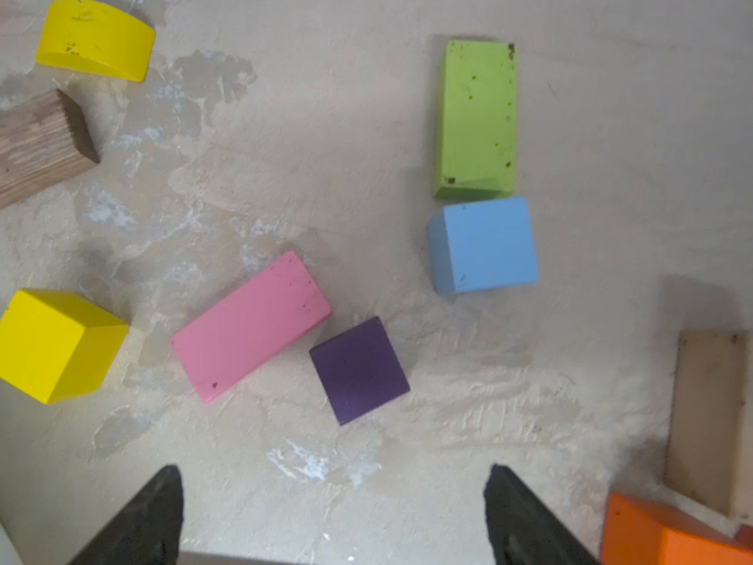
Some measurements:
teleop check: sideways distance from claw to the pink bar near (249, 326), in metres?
left 0.036 metres
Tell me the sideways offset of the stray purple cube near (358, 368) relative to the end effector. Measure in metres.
right 0.008 metres
